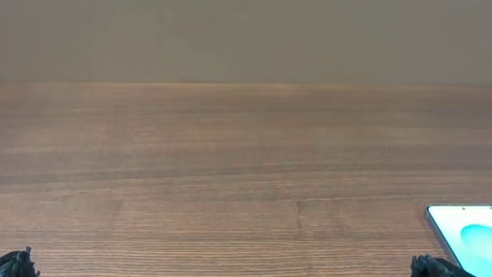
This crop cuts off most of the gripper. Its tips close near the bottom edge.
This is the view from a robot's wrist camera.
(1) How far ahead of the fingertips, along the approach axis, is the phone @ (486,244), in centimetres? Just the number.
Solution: 19
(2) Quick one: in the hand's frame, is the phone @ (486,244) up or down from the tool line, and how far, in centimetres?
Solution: down 16
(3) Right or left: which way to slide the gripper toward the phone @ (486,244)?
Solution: right
